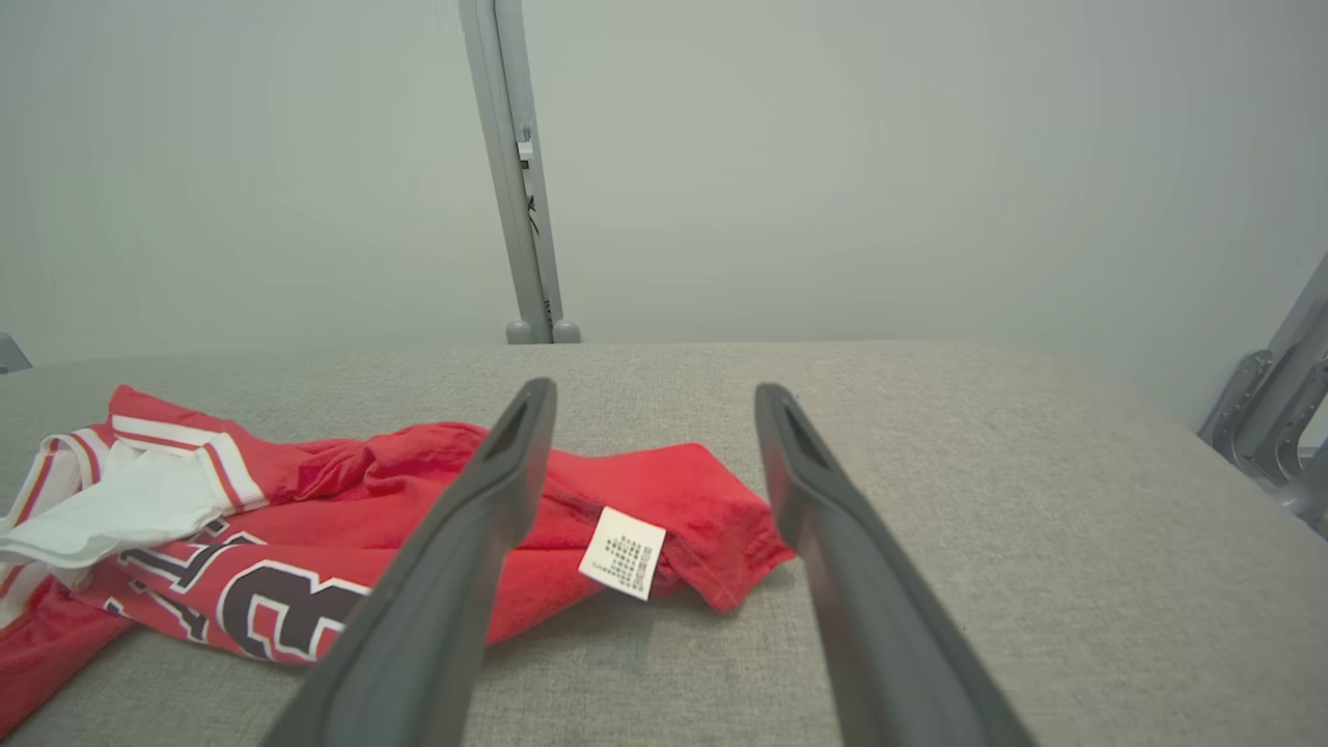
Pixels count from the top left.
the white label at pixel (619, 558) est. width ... 2.5 centimeters
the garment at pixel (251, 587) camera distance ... 17.9 centimeters
